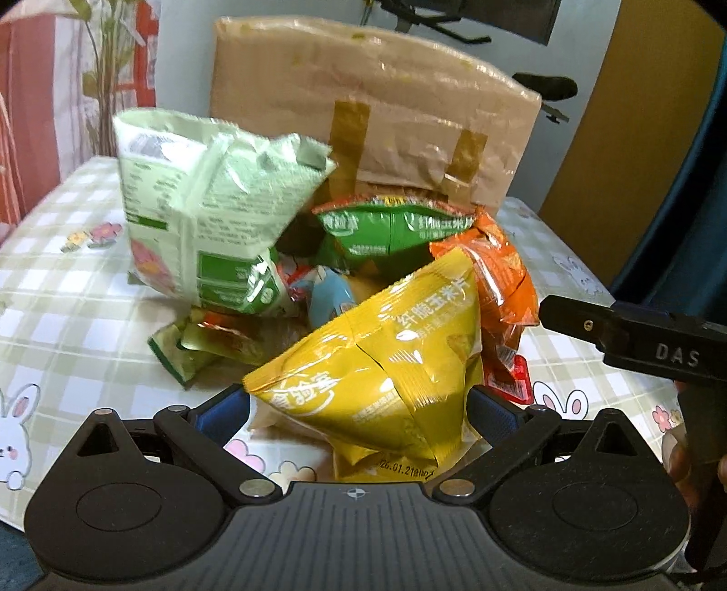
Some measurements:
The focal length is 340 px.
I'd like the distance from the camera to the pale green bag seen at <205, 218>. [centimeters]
16.6 centimeters
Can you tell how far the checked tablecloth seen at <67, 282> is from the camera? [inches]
9.8 inches
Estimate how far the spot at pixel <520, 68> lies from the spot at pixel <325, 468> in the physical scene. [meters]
1.549 meters
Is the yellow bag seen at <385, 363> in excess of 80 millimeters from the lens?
yes
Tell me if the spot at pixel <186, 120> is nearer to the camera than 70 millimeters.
no
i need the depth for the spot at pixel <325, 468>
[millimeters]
196 millimeters
